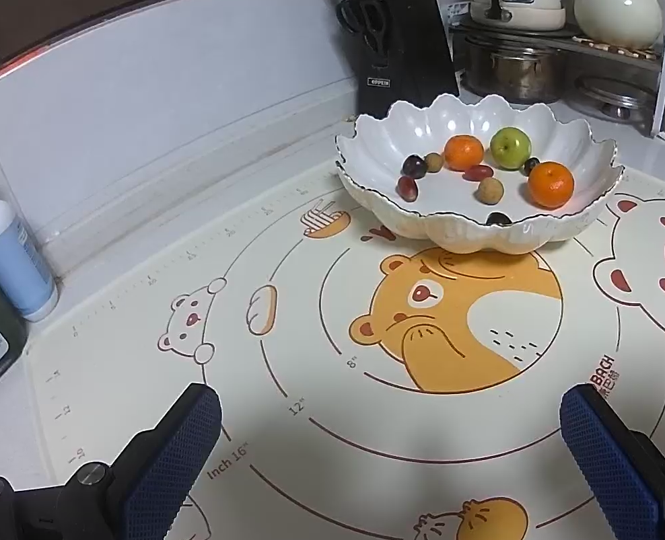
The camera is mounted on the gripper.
Depth of the knife block seen at x=406, y=42 from the viewer?
A. 23.2 centimetres B. 50.4 centimetres
-> B
The bear-print mat seen at x=369, y=458 or pixel x=85, y=256, which one's closer?
A. the bear-print mat seen at x=369, y=458 B. pixel x=85, y=256
-> A
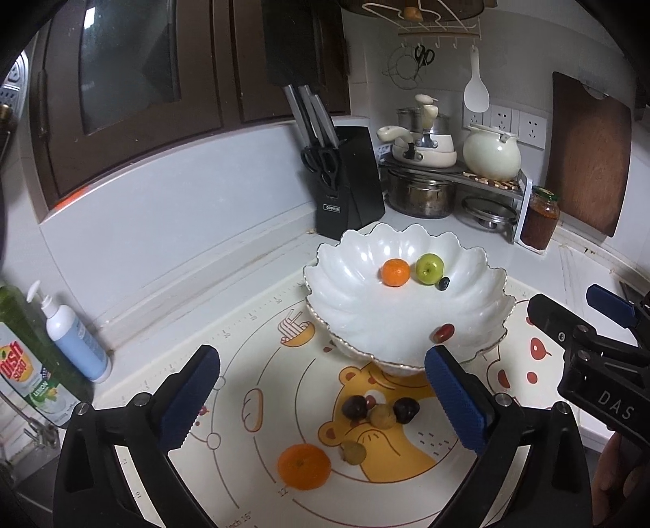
Depth of pixel x=328, y=390 from the viewer?
A. 26.1 centimetres B. 275.2 centimetres C. 57.3 centimetres D. 125.6 centimetres
-> A
The bear-print mat seen at x=260, y=378 or the blueberry seen at x=444, y=284, which one's closer?
A. the blueberry B. the bear-print mat
-> B
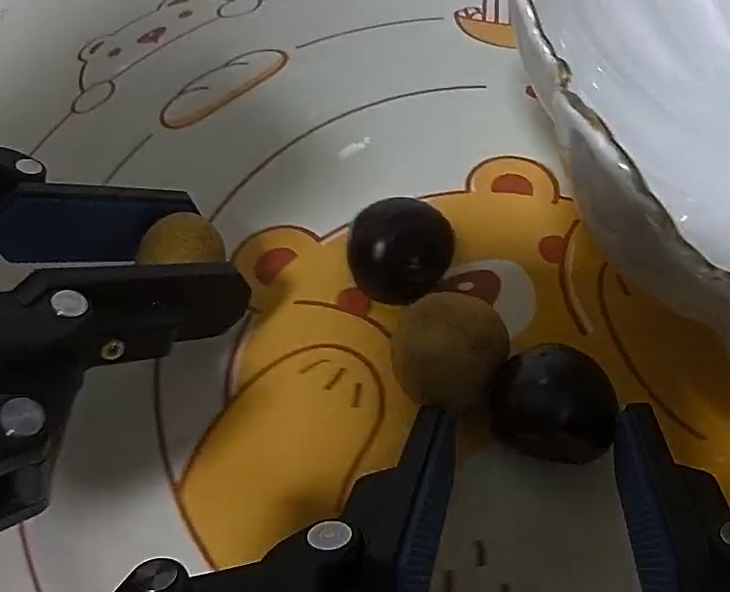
Depth of the white scalloped bowl seen at x=680, y=8 from the viewer?
A. 10.2 centimetres B. 19.3 centimetres
-> B
Pixel x=241, y=429 or pixel x=423, y=82, which one's closer?
A. pixel x=241, y=429 B. pixel x=423, y=82
-> A
